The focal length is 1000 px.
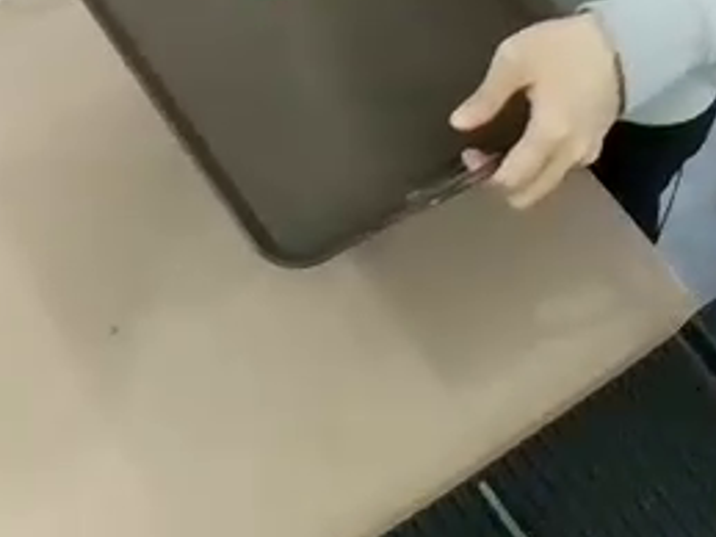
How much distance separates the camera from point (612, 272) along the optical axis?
792 mm

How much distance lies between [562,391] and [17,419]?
17.13 inches

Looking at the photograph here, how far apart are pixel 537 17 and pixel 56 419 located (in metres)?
0.487

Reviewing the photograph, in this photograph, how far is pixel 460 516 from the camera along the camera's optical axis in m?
0.693

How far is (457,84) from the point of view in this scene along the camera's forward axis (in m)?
0.699

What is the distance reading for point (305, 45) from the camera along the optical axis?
71.9 centimetres

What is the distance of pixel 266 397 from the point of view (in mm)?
760

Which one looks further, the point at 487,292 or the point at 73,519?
the point at 487,292

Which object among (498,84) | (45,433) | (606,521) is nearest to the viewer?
(498,84)

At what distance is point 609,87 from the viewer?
60.6cm

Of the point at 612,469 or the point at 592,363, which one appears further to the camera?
the point at 592,363

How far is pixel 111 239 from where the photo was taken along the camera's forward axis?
828 mm

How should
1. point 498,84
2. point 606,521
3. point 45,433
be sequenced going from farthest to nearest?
point 45,433 > point 606,521 > point 498,84

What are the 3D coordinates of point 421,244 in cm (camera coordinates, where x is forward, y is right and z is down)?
(81.0, 5.2, -1.9)

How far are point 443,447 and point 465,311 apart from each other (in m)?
0.113

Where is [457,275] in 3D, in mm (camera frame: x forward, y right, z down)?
(797, 81, 5)

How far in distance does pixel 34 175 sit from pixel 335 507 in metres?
0.408

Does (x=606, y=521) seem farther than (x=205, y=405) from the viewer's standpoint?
No

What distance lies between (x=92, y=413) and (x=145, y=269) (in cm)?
13.0

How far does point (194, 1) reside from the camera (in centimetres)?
75.5

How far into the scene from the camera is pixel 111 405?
0.764 meters

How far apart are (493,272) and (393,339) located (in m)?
0.099

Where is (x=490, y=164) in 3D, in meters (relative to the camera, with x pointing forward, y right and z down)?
(0.637, 0.086, -0.068)
